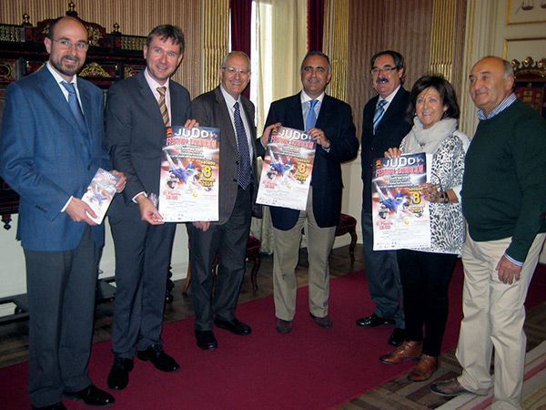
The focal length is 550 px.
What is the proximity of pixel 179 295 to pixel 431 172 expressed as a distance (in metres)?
2.56

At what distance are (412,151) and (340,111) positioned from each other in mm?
739

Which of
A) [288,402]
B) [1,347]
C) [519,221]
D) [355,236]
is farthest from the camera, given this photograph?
[355,236]

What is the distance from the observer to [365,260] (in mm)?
3902

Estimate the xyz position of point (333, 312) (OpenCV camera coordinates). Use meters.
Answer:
(0.47, 0.83, 4.27)

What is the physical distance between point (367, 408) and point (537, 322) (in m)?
1.94

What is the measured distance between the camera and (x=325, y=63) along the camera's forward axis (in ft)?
11.6

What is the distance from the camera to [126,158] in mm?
2865

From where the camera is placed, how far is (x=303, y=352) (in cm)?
353

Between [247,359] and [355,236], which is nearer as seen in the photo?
[247,359]

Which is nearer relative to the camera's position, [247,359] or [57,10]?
[247,359]

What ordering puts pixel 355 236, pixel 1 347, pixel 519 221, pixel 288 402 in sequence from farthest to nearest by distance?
pixel 355 236, pixel 1 347, pixel 288 402, pixel 519 221

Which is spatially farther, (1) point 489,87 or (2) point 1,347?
(2) point 1,347

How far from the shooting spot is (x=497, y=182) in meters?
2.58

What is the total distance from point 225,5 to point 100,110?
111 inches

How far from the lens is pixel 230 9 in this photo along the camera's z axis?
5285mm

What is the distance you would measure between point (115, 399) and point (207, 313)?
2.80 feet

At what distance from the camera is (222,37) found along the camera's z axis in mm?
5176

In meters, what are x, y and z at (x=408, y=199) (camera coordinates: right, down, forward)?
(0.73, -0.03, 2.97)

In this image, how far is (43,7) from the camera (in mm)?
4094

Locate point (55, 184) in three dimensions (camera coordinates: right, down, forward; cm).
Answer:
(-97, -9, 247)

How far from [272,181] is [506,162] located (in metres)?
1.41

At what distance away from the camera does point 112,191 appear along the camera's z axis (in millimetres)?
2613
